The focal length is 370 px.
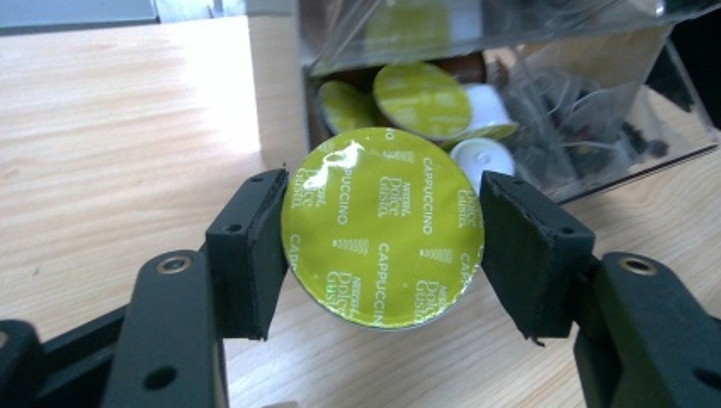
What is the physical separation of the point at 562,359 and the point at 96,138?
36.0 cm

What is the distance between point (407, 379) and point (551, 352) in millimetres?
91

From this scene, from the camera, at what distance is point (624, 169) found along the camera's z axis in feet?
0.765

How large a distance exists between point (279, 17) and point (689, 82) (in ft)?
0.902

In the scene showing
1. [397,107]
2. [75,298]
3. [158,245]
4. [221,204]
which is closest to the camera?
[397,107]

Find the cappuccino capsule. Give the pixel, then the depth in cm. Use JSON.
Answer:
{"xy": [383, 230], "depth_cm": 8.4}

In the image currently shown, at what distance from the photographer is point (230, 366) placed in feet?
0.631

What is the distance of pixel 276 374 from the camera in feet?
0.631

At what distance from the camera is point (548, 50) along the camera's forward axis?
28.3 centimetres

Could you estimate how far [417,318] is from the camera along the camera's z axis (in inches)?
3.19

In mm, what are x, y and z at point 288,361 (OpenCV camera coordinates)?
(-39, 84, 198)

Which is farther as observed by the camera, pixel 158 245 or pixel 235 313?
pixel 158 245

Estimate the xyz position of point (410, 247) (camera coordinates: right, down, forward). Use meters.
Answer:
(0.011, 0.010, 0.084)

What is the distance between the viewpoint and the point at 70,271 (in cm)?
21.4

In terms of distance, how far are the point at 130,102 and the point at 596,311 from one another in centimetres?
36.2

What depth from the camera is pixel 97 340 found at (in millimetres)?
65

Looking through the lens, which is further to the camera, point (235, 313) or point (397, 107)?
point (397, 107)

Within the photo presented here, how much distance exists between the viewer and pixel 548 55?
0.927 ft
